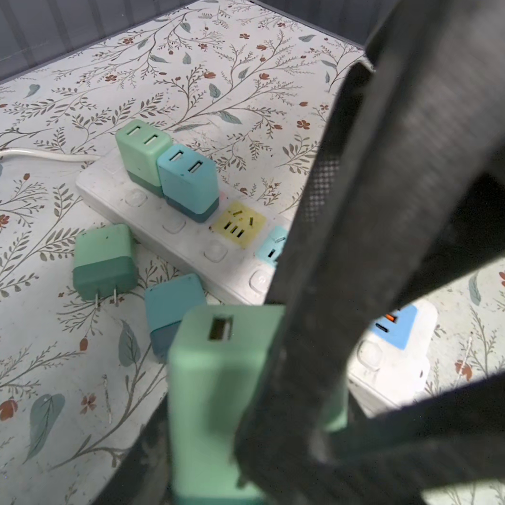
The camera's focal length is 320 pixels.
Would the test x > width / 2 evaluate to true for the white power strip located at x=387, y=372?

yes

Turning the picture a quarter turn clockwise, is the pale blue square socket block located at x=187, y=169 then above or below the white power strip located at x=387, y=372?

above

